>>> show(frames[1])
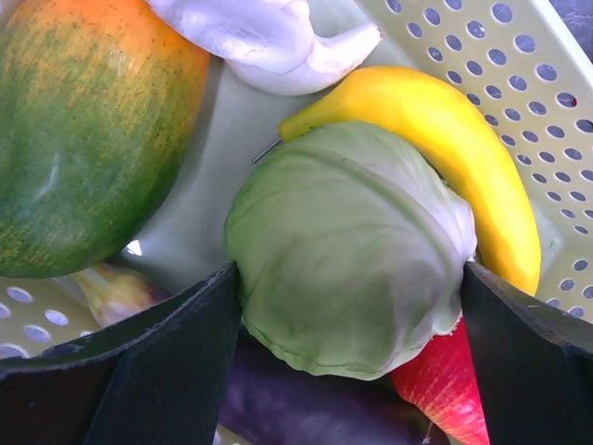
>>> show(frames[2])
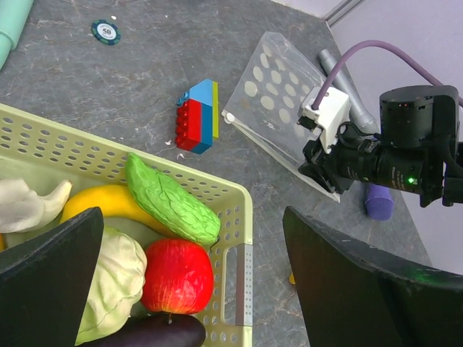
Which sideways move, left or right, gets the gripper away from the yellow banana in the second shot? Right
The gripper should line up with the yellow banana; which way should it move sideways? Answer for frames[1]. Right
